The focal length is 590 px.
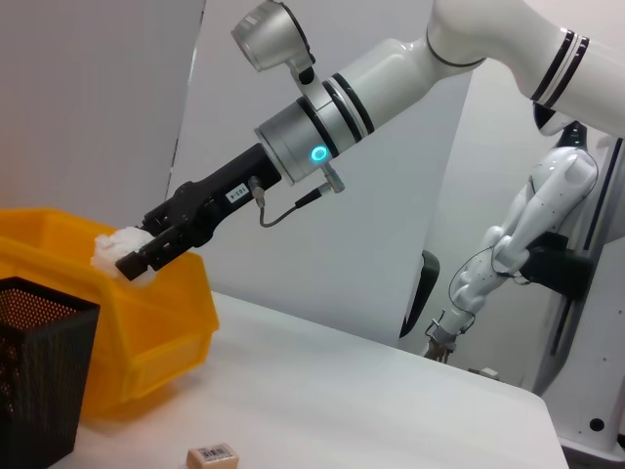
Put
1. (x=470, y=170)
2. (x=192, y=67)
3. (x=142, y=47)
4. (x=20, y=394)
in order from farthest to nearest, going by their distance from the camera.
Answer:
(x=470, y=170), (x=192, y=67), (x=142, y=47), (x=20, y=394)

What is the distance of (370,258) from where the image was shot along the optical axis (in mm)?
879

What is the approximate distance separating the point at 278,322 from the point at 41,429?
1.503 ft

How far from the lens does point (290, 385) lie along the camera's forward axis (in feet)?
2.051

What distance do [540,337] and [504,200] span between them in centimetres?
66.1

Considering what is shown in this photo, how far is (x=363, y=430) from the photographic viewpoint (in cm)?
56.5

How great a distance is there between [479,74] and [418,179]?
1770 millimetres

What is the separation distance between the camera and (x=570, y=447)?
1911 mm

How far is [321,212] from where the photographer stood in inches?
34.76

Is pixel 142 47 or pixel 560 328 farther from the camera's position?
pixel 560 328

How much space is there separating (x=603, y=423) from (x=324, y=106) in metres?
1.871

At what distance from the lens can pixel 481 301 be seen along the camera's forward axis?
1972mm

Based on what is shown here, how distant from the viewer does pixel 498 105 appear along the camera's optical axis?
2436 mm

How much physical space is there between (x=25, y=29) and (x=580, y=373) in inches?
75.06

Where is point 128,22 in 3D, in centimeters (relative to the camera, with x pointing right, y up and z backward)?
(-21.0, 25.4, -71.0)

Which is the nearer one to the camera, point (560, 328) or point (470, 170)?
point (560, 328)

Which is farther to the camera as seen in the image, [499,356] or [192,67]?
[499,356]

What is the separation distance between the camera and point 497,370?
253.8 cm

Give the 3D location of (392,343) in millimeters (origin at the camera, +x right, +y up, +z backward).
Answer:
(128, -158, -885)

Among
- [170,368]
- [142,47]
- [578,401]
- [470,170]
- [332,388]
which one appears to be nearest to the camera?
[170,368]

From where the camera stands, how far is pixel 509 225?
2137mm

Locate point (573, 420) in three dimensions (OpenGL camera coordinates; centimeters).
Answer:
(87.0, -59.7, -195.4)

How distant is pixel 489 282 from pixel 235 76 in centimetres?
132.5
